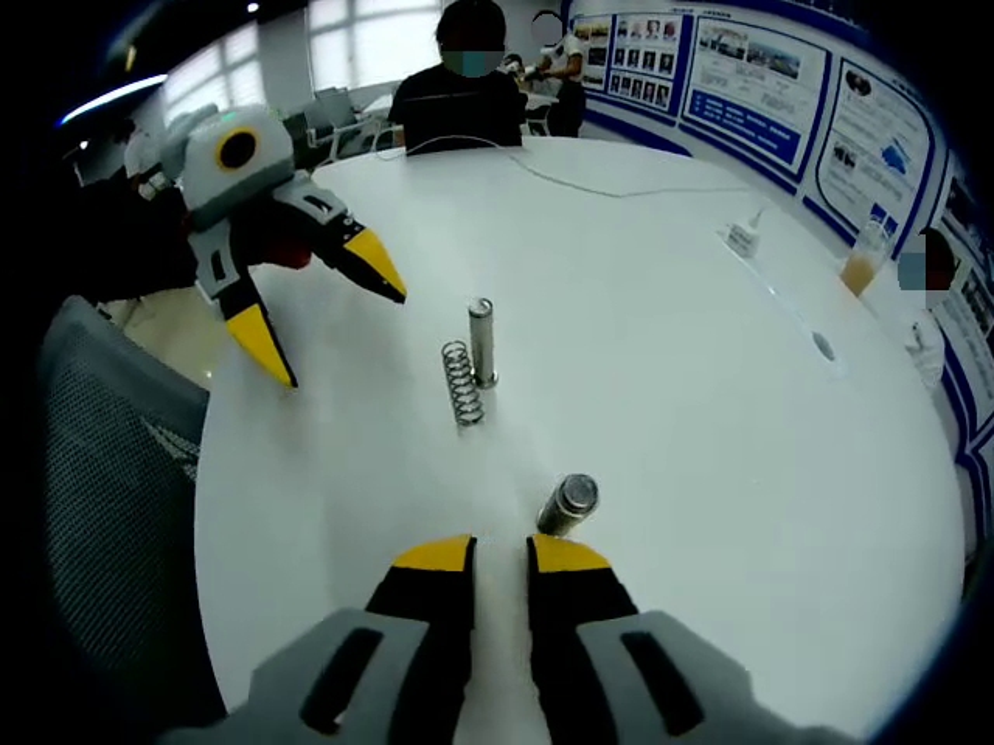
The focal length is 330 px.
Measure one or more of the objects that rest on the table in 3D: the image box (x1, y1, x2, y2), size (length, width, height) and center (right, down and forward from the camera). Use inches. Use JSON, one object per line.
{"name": "metal cylinder", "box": [467, 298, 497, 388], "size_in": [0.5, 0.4, 2.3], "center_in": [-0.3, -0.5, 6.8]}

